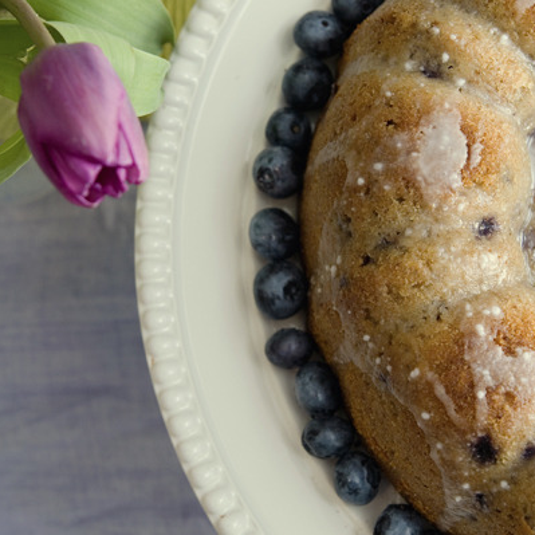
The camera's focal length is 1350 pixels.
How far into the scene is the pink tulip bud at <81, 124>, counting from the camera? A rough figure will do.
About 38 cm
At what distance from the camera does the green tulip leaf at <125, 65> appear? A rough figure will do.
About 45 cm
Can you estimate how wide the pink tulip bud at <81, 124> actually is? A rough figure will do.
About 3 cm
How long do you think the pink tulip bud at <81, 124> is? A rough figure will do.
About 5 cm
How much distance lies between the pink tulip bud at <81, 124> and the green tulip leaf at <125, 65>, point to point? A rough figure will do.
About 7 cm
